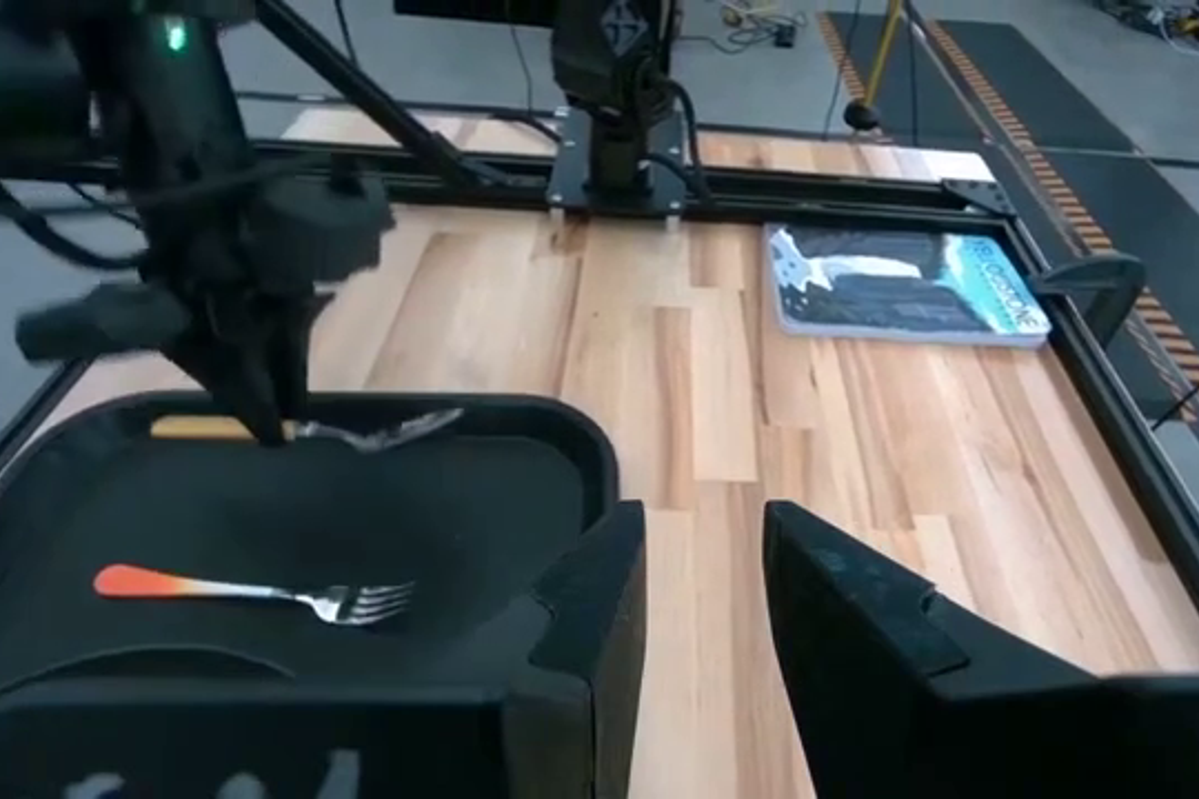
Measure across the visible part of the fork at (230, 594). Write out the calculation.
Real span ≈ 16.3 cm
Endpoints: (94, 586), (404, 605)
Apparent span = √((404 - 94)² + (605 - 586)²) = 311 px
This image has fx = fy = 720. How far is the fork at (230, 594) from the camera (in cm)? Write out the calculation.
Distance from the camera = focal length · real span / apparent span = 720 · 16.3 / 311 = 37.7 cm
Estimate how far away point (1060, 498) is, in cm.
47.1
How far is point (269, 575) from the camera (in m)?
0.390
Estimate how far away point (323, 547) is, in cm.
40.6
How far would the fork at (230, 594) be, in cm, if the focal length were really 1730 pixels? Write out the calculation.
Distance from the camera = focal length · real span / apparent span = 1730 · 16.3 / 311 = 90.7 cm
